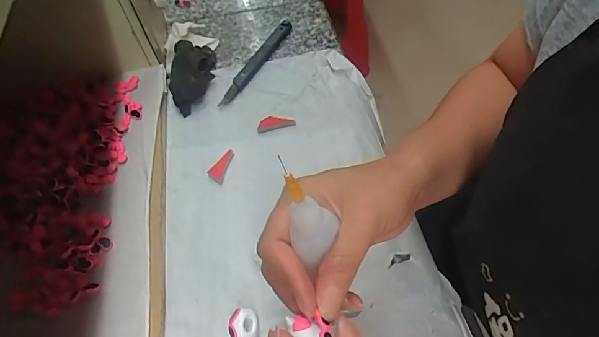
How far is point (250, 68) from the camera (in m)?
0.451
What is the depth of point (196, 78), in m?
0.420
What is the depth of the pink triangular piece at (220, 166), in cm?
38.1
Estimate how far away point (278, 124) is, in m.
0.404
